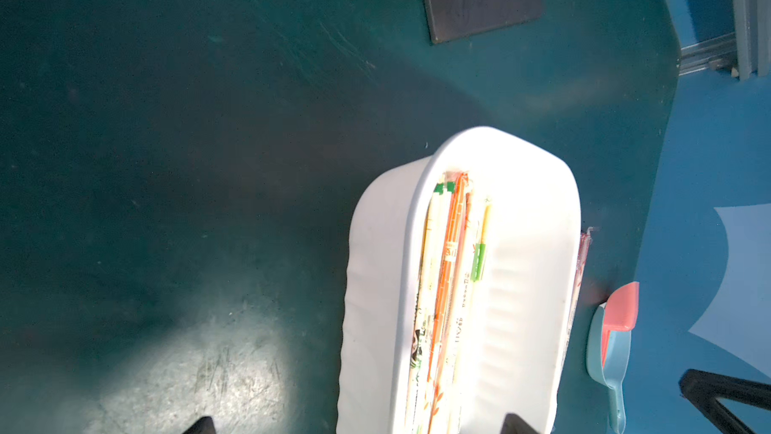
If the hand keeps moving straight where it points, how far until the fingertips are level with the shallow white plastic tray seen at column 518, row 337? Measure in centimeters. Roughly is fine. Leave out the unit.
10
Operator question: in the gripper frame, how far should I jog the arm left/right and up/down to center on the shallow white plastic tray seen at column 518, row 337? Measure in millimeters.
122 right, 68 down
